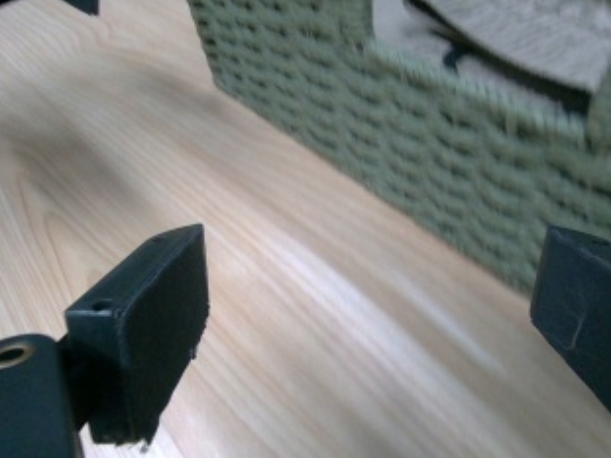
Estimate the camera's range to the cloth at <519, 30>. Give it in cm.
18.9 centimeters
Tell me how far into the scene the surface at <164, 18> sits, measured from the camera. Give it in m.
0.378 meters
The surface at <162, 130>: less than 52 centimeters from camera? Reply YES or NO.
YES
